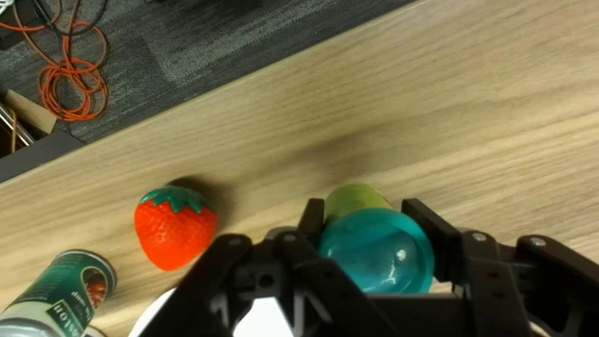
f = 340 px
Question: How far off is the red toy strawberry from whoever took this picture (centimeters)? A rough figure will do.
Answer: 19 centimeters

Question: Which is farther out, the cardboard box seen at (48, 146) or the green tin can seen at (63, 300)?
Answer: the cardboard box

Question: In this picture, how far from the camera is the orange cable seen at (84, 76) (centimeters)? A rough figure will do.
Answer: 123 centimeters

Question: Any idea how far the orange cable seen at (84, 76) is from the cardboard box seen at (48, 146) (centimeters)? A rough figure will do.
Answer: 28 centimeters

